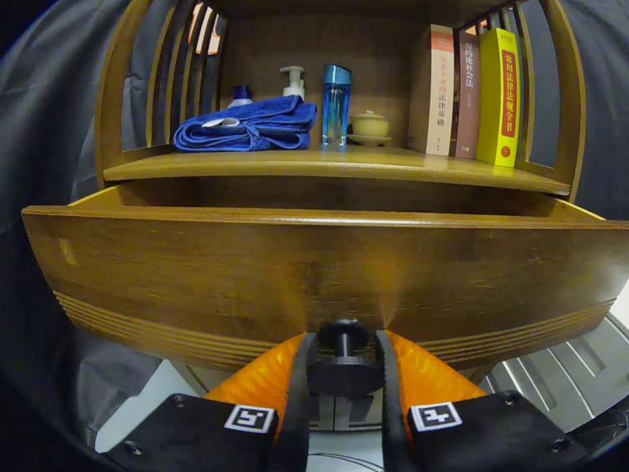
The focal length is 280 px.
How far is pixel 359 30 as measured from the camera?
435 mm

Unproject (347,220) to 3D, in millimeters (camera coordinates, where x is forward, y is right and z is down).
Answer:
(134, 16, -9)

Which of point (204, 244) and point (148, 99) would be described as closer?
point (204, 244)

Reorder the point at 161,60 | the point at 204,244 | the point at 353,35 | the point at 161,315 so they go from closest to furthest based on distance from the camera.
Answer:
the point at 204,244 → the point at 161,315 → the point at 161,60 → the point at 353,35

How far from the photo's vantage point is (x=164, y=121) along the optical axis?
0.354 metres

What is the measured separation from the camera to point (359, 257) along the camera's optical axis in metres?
0.139

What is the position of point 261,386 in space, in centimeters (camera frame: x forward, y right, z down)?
(9.6, -2.3, 7.0)

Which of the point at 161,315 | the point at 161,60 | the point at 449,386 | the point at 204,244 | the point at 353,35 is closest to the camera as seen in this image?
the point at 449,386

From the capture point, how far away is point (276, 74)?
1.615 ft

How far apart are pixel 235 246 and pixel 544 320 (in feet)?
0.766

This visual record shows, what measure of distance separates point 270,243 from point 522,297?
0.554ft

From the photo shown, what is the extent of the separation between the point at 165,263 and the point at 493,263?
19.6 centimetres

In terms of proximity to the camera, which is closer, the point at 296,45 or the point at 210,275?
the point at 210,275

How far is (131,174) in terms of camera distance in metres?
0.243

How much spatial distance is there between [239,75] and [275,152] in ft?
1.169

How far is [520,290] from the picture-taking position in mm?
142

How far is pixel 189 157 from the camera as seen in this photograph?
0.302 m

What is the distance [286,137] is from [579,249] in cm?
34.3

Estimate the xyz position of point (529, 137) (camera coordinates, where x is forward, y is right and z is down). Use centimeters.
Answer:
(28.8, 31.0, -16.5)

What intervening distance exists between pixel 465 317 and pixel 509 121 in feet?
1.152

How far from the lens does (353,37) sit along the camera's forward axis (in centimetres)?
44.4

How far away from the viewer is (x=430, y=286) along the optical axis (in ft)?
0.472

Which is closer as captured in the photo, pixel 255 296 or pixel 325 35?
pixel 255 296
